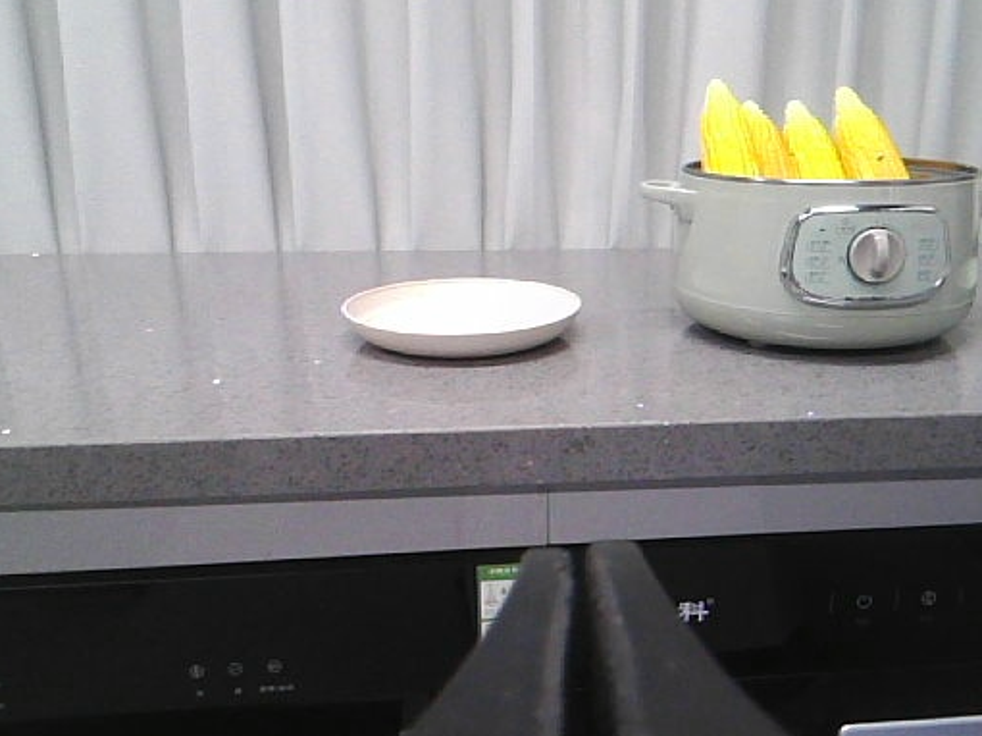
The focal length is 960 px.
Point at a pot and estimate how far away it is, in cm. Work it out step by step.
Pixel: (821, 264)
Endpoints: (679, 256), (975, 253)
Apparent size = √((975 - 679)² + (256 - 253)²) = 296 px
True size ≈ 22.2 cm
Distance from the camera = focal length × true size / apparent size = 960 × 22.2 / 296 = 72.0 cm
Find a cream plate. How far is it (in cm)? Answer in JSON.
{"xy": [457, 313], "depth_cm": 83.6}
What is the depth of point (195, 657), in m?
0.619
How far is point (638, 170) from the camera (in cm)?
117.3
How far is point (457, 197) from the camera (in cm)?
117.1
